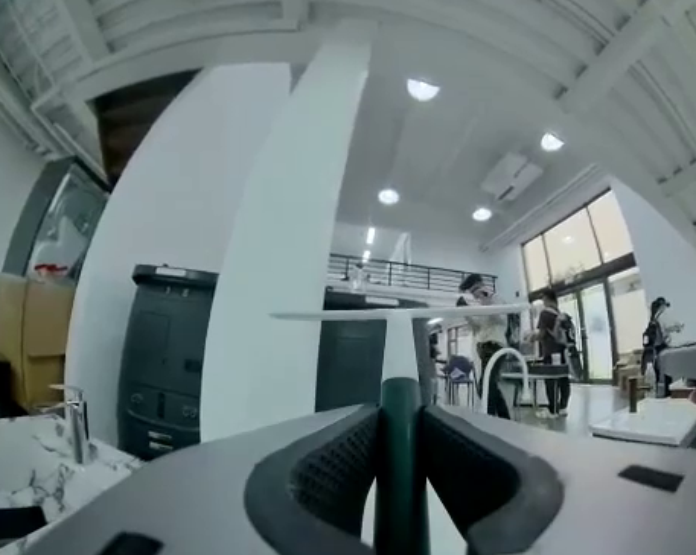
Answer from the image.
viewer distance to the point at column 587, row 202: 3.7 metres
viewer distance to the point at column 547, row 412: 2.0 metres
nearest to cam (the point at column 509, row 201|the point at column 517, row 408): The point at column 517, row 408
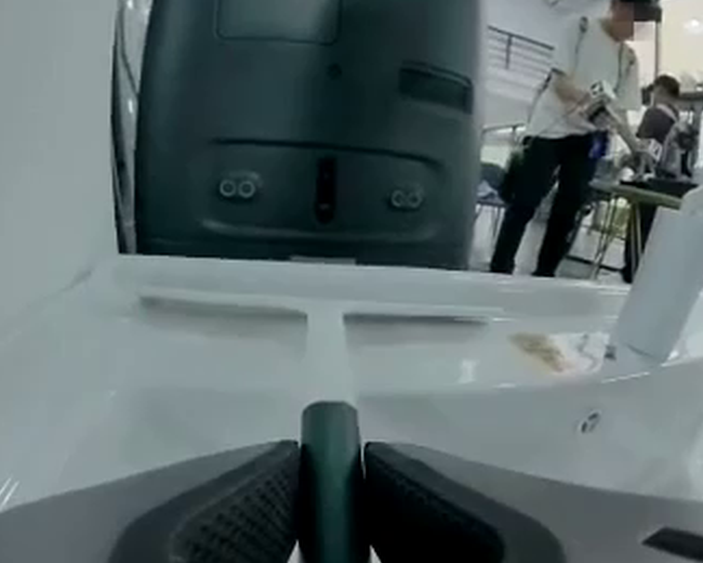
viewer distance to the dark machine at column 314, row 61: 0.4 metres
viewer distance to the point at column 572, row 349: 0.2 metres
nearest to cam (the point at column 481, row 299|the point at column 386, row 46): The point at column 481, row 299
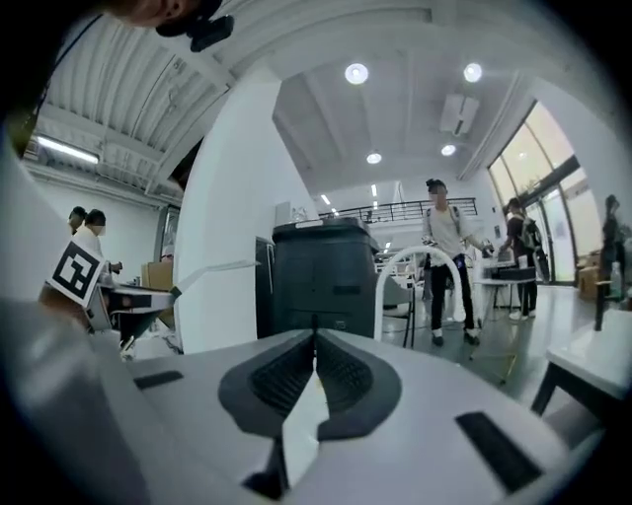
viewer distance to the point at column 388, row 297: 1.1 metres
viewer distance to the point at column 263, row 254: 1.0 metres
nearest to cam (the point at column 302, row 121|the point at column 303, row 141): The point at column 302, row 121
